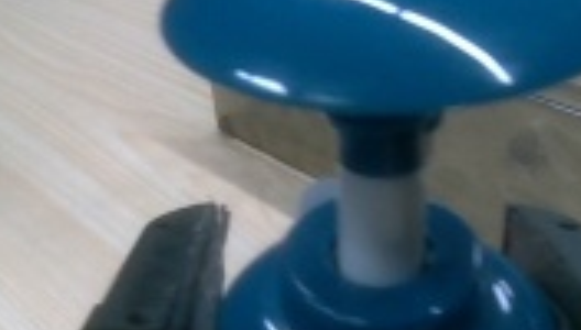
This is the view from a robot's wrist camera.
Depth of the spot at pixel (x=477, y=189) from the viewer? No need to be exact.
roughly 25 centimetres

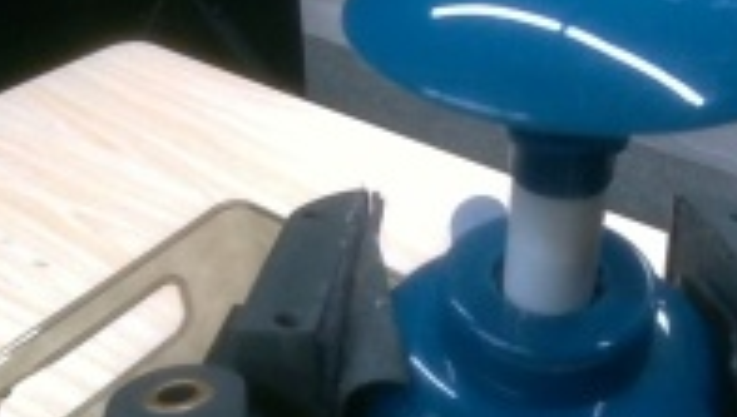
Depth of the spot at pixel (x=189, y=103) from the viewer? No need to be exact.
roughly 57 centimetres

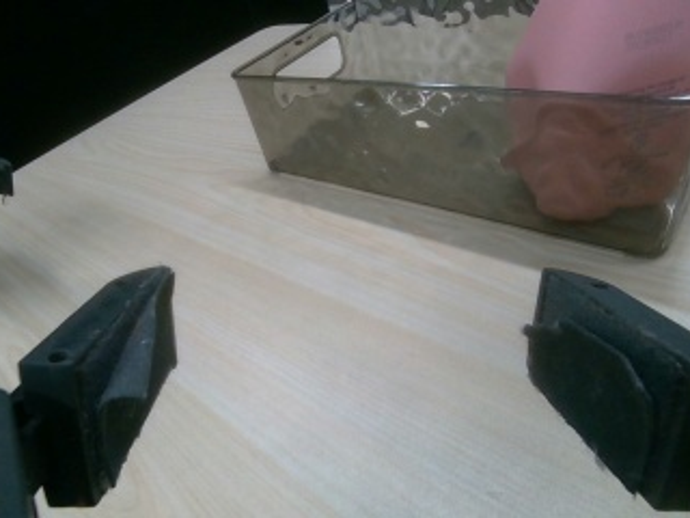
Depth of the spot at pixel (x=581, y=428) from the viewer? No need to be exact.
roughly 9 centimetres

